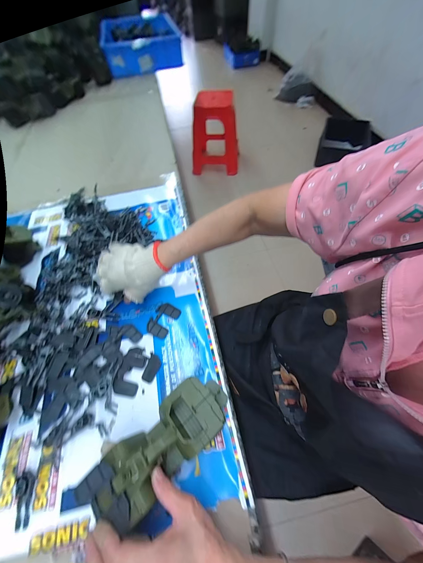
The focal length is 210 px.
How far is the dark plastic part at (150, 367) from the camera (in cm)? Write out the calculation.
Edge pixels: (157, 355), (146, 382)
Physical span ≈ 5.1 cm
Span in pixels = √((157 − 146)² + (382 − 355)²) = 29 px
Distance from the camera = focal length × physical span ÷ span in pixels = 210 × 5.1 ÷ 29 = 36.9 cm
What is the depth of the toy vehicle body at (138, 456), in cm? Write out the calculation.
Edge pixels: (216, 383), (96, 520)
Physical span ≈ 24.0 cm
Span in pixels = √((216 − 96)² + (520 − 383)²) = 182 px
Distance from the camera = focal length × physical span ÷ span in pixels = 210 × 24.0 ÷ 182 = 27.7 cm
